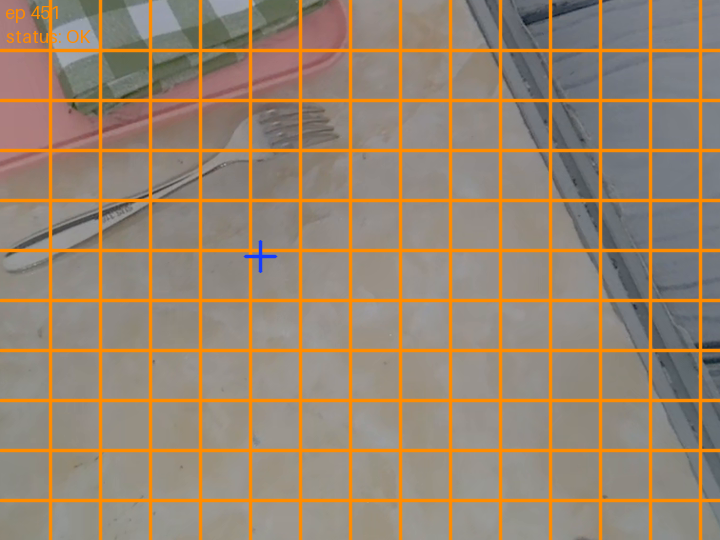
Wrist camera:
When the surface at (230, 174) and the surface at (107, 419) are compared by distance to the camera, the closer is the surface at (107, 419).
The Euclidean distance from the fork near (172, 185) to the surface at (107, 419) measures 11.6cm.
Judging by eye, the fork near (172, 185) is 33.3cm from the camera.
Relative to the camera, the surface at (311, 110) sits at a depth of 36.0cm.
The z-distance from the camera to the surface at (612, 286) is 38.9cm.
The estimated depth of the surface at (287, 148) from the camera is 35.1cm.
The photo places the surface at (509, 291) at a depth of 35.8cm.
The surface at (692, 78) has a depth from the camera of 36.5cm.
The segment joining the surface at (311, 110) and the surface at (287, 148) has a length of 2.7cm.
